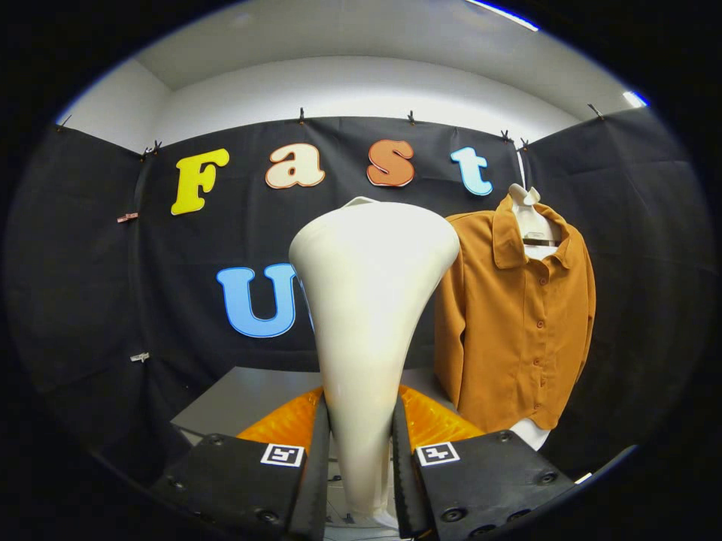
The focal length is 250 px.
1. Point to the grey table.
(236,398)
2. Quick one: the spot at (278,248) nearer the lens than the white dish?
Not in frame.
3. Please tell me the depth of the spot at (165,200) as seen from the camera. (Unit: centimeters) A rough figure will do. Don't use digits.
Seventy-nine centimetres.
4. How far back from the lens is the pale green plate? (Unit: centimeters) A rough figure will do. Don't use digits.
Pale green plate not visible.
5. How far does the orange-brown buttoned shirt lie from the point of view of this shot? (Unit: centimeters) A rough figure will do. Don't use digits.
Forty centimetres.
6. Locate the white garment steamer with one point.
(368,315)
